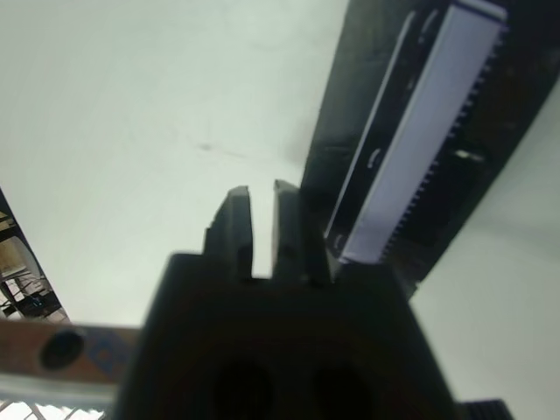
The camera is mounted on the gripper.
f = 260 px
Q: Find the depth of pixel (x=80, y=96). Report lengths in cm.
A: It's 19.8 cm away.
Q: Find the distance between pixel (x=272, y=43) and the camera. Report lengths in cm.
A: The depth is 10.7 cm.
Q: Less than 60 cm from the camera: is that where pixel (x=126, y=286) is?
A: Yes
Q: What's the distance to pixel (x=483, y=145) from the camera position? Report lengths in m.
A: Looks like 0.073 m.
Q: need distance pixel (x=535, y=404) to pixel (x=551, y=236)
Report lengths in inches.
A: Around 3.6 in, point to point.
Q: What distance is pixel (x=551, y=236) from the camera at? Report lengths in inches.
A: It's 3.3 in away.
